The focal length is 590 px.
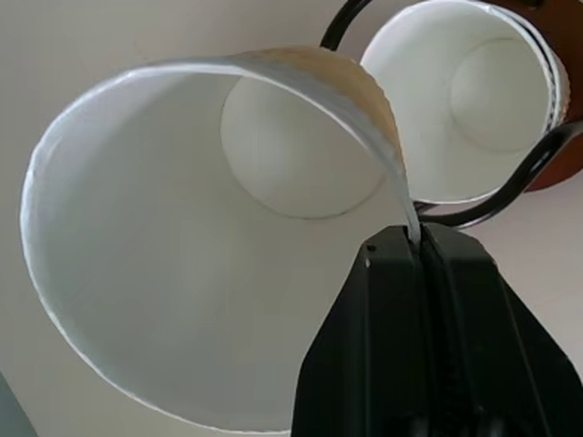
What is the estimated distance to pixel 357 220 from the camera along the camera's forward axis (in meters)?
0.171

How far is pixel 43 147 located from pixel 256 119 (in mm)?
80

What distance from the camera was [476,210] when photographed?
17.8 centimetres

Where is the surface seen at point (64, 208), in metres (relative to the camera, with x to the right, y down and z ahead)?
(-0.041, -0.002, 0.110)

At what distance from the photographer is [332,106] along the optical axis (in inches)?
3.69

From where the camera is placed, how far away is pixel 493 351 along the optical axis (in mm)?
63

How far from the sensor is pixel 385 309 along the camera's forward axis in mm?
70

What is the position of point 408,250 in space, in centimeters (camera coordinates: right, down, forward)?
(1.7, 0.5, 8.3)

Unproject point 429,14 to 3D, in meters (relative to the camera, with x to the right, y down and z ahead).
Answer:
(0.057, -0.084, 0.234)

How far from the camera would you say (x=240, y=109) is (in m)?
0.169

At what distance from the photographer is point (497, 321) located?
2.63 inches

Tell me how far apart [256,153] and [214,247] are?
0.032 metres

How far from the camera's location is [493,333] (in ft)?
0.215

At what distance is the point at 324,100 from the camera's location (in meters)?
0.094
